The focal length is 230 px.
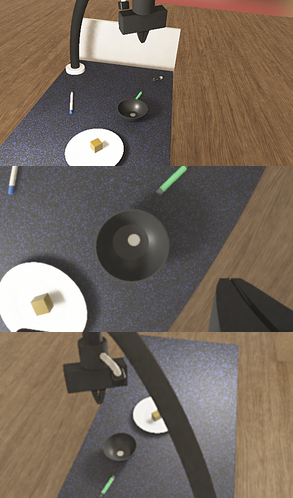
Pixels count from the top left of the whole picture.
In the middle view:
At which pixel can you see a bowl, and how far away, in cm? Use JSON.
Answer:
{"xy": [127, 255], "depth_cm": 39.9}

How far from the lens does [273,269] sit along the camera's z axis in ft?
4.064

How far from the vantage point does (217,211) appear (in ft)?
1.330

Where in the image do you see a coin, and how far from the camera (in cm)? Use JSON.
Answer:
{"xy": [133, 240], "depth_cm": 39.3}

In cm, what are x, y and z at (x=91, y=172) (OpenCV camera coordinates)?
(-9.2, -12.8, 36.8)

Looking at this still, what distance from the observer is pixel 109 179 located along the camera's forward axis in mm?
373

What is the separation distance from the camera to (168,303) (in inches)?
16.98

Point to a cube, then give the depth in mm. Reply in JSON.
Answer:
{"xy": [41, 304], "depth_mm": 371}

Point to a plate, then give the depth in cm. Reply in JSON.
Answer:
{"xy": [36, 284], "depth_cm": 39.2}

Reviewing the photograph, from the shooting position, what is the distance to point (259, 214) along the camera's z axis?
1.159 metres

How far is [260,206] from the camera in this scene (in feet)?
3.770

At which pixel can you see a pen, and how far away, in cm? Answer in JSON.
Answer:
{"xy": [173, 178], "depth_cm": 37.5}

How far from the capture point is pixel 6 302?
0.384 m

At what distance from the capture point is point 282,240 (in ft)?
3.963

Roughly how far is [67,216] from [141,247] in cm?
13.7

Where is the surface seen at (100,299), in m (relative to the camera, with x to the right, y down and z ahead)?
(-0.084, 0.093, 0.415)
